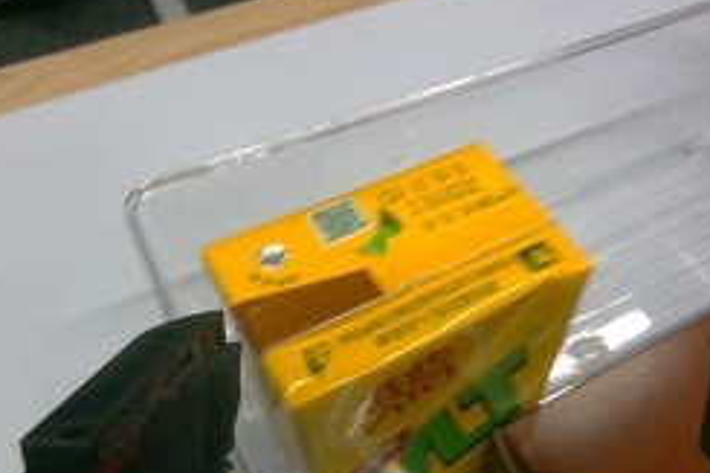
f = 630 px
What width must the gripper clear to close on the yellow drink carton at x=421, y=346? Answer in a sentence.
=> Width-wise, the yellow drink carton at x=421, y=346 comes in at 0.062 metres.
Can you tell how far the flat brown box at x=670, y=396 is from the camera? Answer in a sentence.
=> The distance from the camera to the flat brown box at x=670, y=396 is 0.160 metres.
